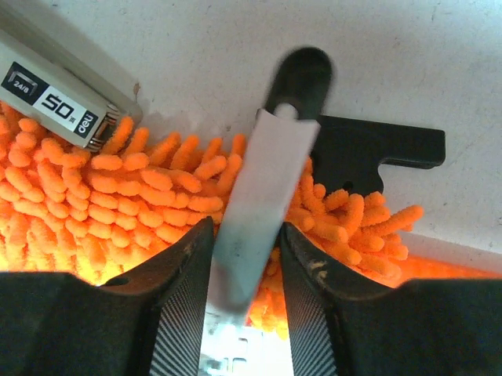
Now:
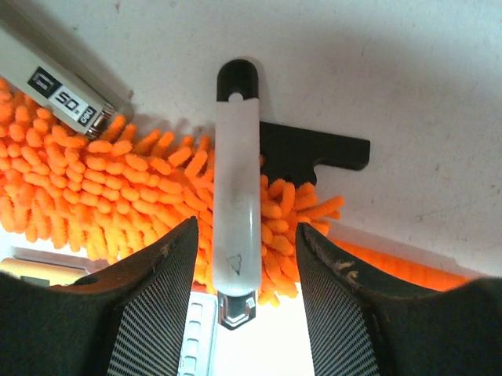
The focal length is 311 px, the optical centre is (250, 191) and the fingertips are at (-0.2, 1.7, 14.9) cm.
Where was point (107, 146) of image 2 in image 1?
[116, 162]
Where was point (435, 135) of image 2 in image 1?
out of view
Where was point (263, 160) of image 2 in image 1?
[315, 164]
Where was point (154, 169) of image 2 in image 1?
[181, 187]
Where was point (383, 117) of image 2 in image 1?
[459, 98]
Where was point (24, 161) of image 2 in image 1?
[11, 187]
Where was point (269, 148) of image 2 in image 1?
[321, 148]
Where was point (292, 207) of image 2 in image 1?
[360, 225]
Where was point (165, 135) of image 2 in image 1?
[187, 139]
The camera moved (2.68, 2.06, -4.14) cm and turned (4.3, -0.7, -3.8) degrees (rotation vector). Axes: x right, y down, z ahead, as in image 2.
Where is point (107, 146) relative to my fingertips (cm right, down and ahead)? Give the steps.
Same point in image 1: (116, 162)
Lens distortion: small
Corrected for the turn = (116, 162) rotated by (-4.3, 0.7, 3.8) degrees = (123, 177)
Parallax in y = 177 - 146 = 31 px
Pixels from centre = 177 - 191 = -14 px
Depth = (focal length * move down - pixels from centre * move ahead) / parallax = (311 * 2.06 - (-14) * (-4.14)) / 31 = (640.66 - 57.96) / 31 = 582.7 / 31 = 18.8 cm
Right of the camera = (x - centre x) * depth / focal length = (107 - 250) * 18.8 / 311 = -8.6 cm
Down from the camera = (y - centre y) * depth / focal length = (146 - 191) * 18.8 / 311 = -2.7 cm
Offset = (right, down, depth) - fingertips = (-8.6, -2.7, 18.8) - (-0.2, 1.7, 14.9) = (-8.4, -4.4, 3.9) cm
If I closed now, would that point be between the fingertips? no
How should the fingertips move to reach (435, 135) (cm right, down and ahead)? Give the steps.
Same point in image 1: out of view, so can't triangulate
Depth ~ 20.5 cm
Right of the camera = (x - centre x) * depth / focal length = (435 - 250) * 20.5 / 311 = 12.2 cm
Down from the camera = (y - centre y) * depth / focal length = (135 - 191) * 20.5 / 311 = -3.7 cm
Offset = (right, down, depth) - fingertips = (12.2, -3.7, 20.5) - (-0.2, 1.7, 14.9) = (12.4, -5.4, 5.6) cm
If I closed now, would that point be between the fingertips? no
